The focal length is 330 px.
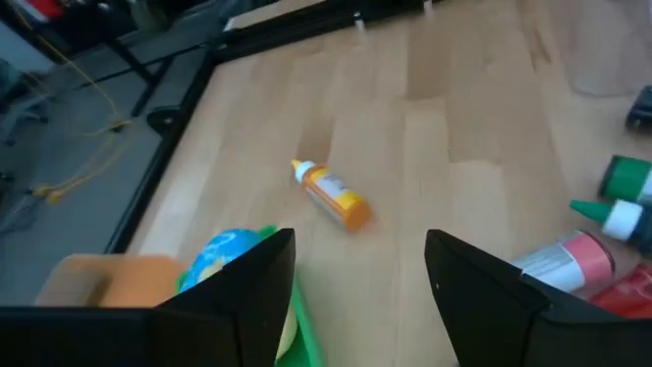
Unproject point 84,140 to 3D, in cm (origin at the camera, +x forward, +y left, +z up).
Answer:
(269.8, 202.5, 38.9)

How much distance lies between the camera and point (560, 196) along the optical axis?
28.1cm

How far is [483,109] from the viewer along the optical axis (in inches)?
14.16

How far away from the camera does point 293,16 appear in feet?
2.000

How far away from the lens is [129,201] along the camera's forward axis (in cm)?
49.3

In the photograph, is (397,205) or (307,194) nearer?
(397,205)

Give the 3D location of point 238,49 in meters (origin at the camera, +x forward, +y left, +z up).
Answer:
(0.631, 0.173, 0.265)

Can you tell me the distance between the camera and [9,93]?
3443mm

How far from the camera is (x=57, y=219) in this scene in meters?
2.170

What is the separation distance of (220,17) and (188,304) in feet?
11.543

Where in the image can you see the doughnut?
(226, 253)

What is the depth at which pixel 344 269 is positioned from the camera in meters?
0.320

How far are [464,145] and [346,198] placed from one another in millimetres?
138

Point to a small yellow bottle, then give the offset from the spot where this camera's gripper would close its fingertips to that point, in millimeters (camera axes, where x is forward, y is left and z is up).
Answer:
(331, 196), offset (221, 7, 10)

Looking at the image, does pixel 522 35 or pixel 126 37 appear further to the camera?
pixel 126 37

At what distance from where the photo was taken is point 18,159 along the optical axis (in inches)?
116.62

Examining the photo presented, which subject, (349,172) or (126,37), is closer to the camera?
(349,172)

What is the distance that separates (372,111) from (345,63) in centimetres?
12.3

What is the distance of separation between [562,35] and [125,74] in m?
3.656
